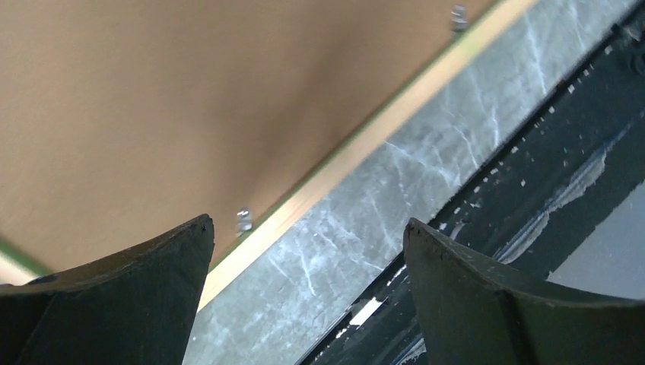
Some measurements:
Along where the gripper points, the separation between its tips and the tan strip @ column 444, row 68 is 0.126 m.
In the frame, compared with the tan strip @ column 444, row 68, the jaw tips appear lower.
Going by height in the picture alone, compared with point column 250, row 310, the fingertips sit higher.
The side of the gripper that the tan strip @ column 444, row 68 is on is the right.
